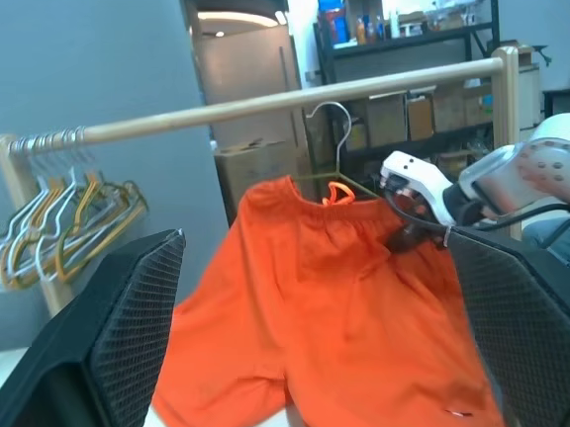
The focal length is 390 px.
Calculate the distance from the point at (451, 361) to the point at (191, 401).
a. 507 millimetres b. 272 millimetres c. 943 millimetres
b

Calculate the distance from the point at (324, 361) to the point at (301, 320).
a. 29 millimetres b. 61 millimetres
b

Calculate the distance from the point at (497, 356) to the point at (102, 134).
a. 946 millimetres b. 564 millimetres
b

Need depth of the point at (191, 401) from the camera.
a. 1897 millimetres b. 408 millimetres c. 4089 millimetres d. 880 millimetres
b

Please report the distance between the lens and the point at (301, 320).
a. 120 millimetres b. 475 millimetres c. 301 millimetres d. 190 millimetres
b

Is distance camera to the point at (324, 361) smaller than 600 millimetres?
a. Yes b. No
a

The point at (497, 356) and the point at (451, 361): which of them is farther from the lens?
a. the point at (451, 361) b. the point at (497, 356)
a

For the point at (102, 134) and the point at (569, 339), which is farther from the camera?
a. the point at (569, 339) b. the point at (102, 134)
b

